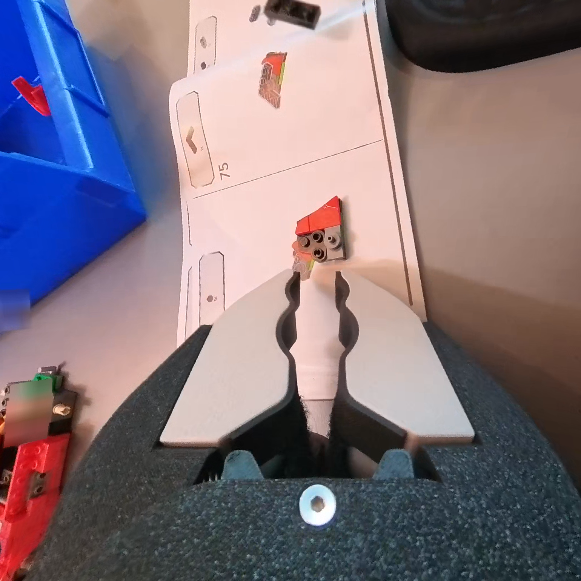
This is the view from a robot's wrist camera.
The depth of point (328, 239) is 146 mm.
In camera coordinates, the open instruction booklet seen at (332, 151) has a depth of 161 mm.
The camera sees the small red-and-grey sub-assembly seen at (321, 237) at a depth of 150 mm.
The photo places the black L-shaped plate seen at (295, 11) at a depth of 130 mm.
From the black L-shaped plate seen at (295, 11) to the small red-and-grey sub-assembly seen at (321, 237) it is 95 mm.
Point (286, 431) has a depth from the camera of 74 mm.
